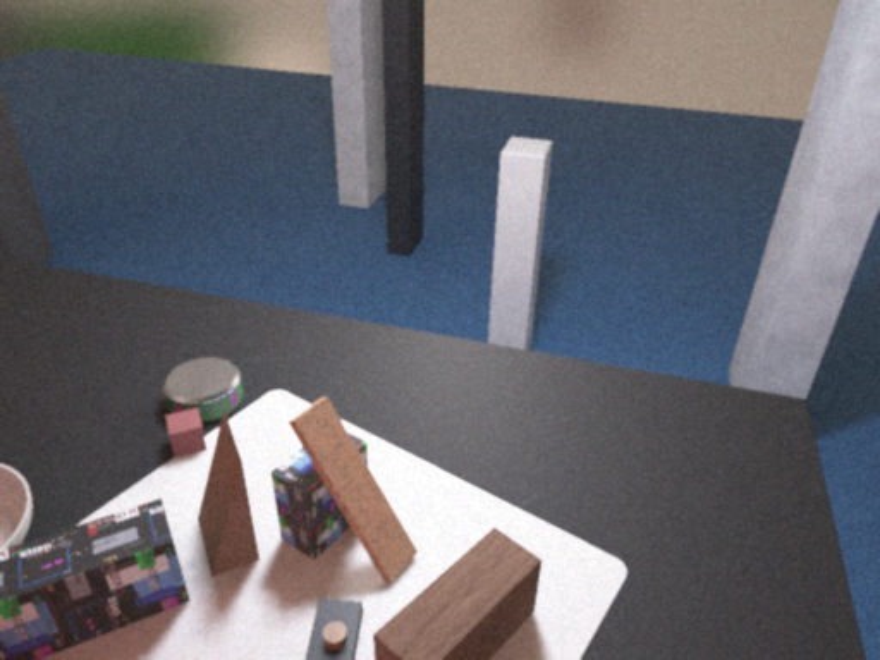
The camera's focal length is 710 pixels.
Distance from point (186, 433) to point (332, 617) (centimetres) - 27.0 cm
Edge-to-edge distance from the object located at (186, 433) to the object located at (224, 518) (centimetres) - 9.2 cm
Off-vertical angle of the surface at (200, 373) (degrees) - 90°
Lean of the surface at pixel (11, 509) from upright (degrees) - 49°
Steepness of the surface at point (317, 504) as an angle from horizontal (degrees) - 90°
